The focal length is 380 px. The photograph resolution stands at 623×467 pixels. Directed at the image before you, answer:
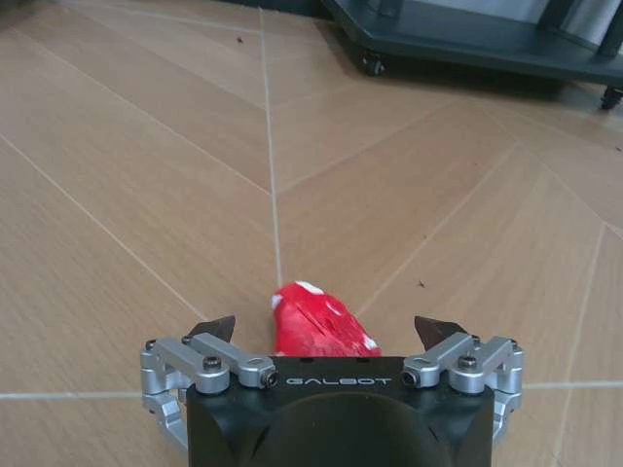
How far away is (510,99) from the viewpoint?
0.773 m

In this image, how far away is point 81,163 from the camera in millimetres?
367

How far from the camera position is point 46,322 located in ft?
0.784

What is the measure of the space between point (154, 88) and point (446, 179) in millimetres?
411

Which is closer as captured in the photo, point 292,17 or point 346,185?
point 346,185

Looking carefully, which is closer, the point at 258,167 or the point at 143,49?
the point at 258,167

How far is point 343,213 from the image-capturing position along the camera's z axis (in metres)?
0.385

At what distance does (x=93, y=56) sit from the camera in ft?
1.861

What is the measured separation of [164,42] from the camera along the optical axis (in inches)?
26.24

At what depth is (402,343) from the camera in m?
0.277

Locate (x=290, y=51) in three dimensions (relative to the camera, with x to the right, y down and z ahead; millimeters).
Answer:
(-33, -374, 762)

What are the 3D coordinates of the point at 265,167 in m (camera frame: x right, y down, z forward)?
(-0.046, -0.076, 0.422)

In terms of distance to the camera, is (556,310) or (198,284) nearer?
(198,284)

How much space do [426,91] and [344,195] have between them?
43.2 cm

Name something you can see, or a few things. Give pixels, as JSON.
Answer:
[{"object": "crumpled red can", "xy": [320, 322]}]

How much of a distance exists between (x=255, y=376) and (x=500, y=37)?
0.938 meters

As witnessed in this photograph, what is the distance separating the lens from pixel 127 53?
0.597 metres

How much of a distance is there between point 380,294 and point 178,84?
43.3 cm
